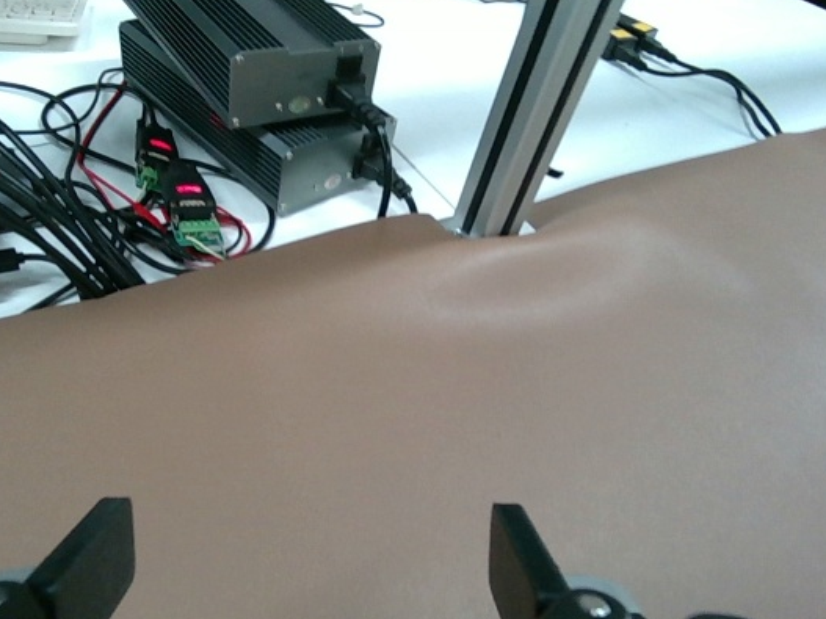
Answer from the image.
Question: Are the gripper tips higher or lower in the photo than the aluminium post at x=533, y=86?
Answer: lower

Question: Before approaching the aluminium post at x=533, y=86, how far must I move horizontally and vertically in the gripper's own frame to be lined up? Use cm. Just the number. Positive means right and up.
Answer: 12.4, 18.3

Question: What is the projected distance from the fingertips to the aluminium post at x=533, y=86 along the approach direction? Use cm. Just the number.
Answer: 23.3

